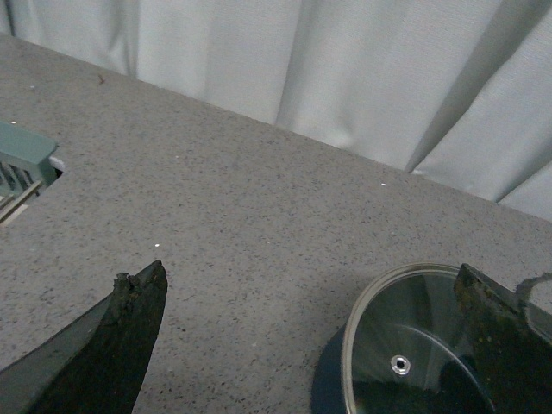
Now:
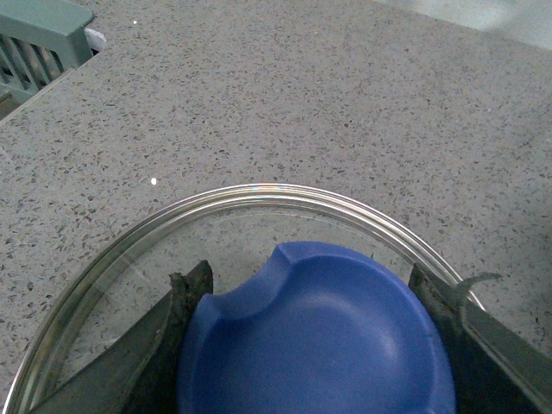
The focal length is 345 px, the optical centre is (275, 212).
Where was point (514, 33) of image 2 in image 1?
[357, 150]
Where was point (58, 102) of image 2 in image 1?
[30, 219]
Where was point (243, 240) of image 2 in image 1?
hidden
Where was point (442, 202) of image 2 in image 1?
[269, 284]
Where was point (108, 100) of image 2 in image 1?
[64, 217]
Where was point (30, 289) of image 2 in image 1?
[14, 348]
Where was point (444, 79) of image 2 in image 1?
[297, 191]
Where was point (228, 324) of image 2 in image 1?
moved
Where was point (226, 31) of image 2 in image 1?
[151, 156]
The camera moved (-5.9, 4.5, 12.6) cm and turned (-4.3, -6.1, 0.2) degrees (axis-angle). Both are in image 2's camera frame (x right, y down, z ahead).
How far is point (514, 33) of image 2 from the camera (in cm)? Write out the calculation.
Match in image 1: (357, 150)
Lens distortion: small
Without the rotation = (357, 150) rotated by (4.3, 6.1, -0.2) degrees = (398, 120)
Shift in x = 398 - 514 = -116 px
Pixels from centre = 398 - 275 = 123 px
Depth = (focal length * move right - pixels from centre * move ahead) / shift = (345 * (-5.9) - 123 * 12.6) / (-116) = (-2035.5 - 1549.8) / (-116) = -3585.3 / (-116) = 30.9 cm
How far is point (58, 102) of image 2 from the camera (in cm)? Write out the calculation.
Match in image 1: (30, 219)
Lens distortion: small
Without the rotation = (30, 219) rotated by (4.3, 6.1, -0.2) degrees = (81, 194)
Shift in y = 194 - 102 = 92 px
Pixels from centre = 194 - 212 = -18 px
Depth = (focal length * move down - pixels from centre * move ahead) / shift = (345 * 4.5 - (-18) * 12.6) / 92 = (1552.5 - (-226.8)) / 92 = 1779.3 / 92 = 19.3 cm
